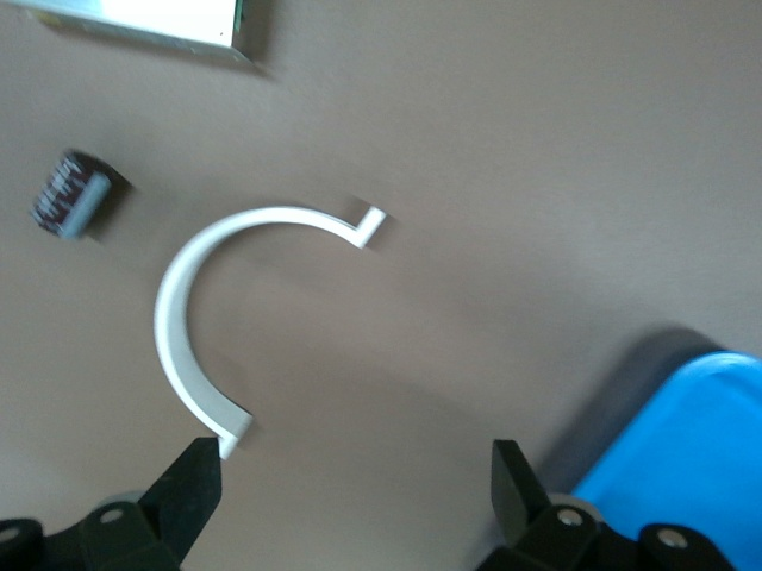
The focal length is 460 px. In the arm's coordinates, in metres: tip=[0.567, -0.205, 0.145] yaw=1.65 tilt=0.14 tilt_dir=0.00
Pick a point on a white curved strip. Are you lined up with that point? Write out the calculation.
White curved strip: at (207, 403)
Where the gripper would land: (372, 331)
Offset right in the image ≈ -0.112 m
Offset up in the image ≈ -0.044 m
Image right, in the arm's axes = (cos(yaw), sin(yaw)) = (cos(1.65), sin(1.65)) = (-0.079, 0.997)
Image up, in the arm's axes = (-sin(yaw), cos(yaw)) = (-0.997, -0.079)
Move = offset right × image right + offset up × image up = -0.112 × (-0.079, 0.997) + (-0.044) × (-0.997, -0.079) = (0.053, -0.108) m
Goal = tip + move = (0.567, -0.205) + (0.053, -0.108) = (0.620, -0.313) m
Distance to move = √(0.053² + (-0.108)²) = 0.120 m
Lined up (within 0.02 m)? 0.120 ≥ 0.02, so no
